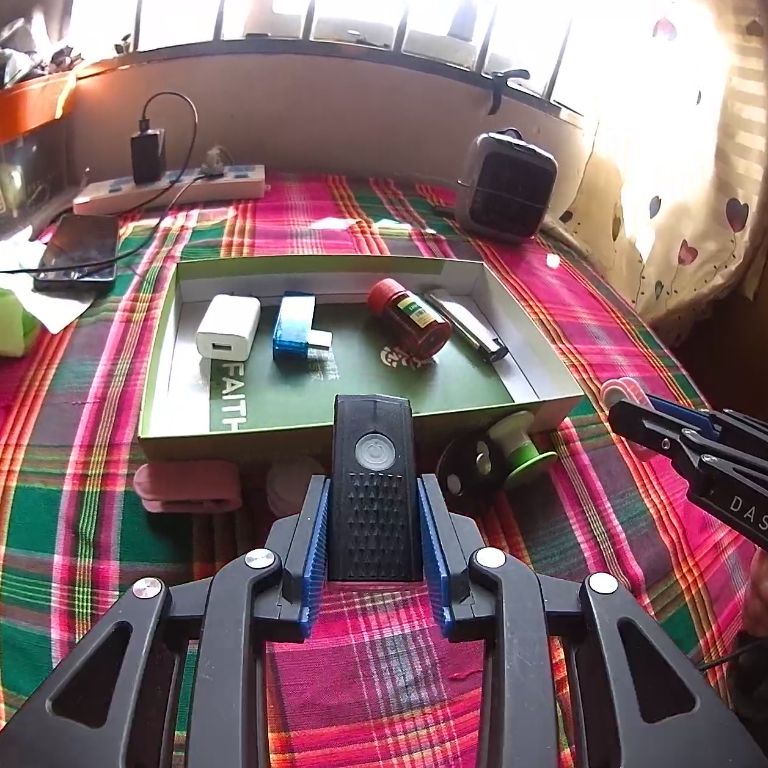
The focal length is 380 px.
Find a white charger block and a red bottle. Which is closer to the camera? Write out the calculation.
White charger block: pixel (226, 330), depth: about 20.4 cm
Red bottle: pixel (420, 328), depth: about 22.7 cm
Depths: 20.4 < 22.7
Closer: white charger block
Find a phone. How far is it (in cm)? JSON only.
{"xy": [80, 239], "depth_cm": 25.8}
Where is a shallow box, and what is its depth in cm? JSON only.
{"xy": [256, 410], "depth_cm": 19.6}
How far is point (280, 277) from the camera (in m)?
0.255
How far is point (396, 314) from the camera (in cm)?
23.8
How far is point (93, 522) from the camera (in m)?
0.137
